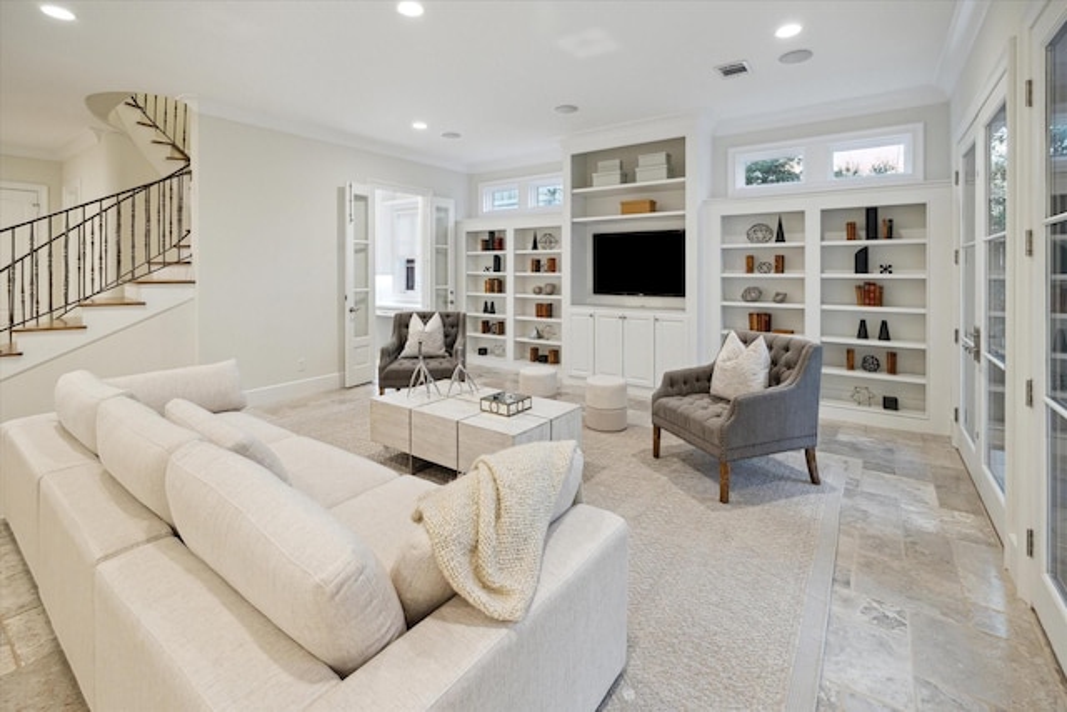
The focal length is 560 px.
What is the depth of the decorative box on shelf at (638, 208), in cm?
581.6
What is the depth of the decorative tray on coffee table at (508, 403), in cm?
337.9
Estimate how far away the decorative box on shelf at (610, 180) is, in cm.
592.2
